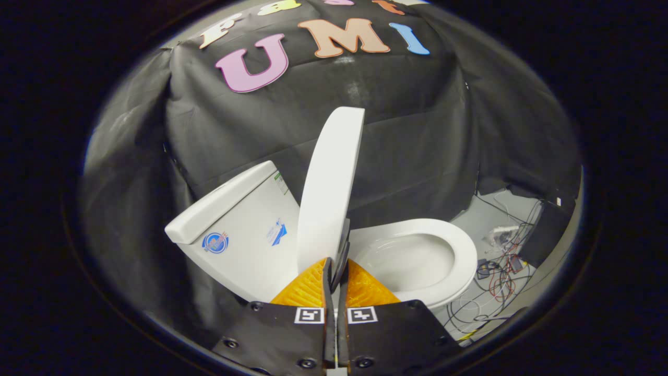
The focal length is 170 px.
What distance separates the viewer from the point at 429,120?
645mm

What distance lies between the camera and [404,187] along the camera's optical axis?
749 mm

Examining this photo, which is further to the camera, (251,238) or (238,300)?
(238,300)

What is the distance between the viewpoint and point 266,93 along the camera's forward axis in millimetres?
484

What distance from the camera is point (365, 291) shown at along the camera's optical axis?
8.8 cm

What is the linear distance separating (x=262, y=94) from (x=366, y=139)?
456 mm

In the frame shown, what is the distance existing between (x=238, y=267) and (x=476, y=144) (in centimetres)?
125.0

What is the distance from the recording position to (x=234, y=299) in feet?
1.174

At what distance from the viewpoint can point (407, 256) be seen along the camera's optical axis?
43.8 centimetres

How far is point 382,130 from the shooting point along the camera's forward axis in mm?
628

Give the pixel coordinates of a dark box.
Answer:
(548,230)

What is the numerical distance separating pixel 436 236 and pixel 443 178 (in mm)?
518

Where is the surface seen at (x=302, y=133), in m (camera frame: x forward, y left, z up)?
(0.582, 0.133, 0.256)

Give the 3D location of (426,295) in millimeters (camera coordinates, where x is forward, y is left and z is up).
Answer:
(248, -173, -229)

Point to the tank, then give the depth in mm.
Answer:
(245, 230), 304 mm

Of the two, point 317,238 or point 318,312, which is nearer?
point 318,312

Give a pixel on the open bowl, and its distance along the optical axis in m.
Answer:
(412, 261), 0.422 m

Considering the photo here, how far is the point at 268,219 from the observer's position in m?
0.377

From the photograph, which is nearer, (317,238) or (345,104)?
(317,238)

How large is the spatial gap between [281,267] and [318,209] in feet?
1.069

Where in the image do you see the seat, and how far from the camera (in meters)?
[458, 245], 0.323 meters
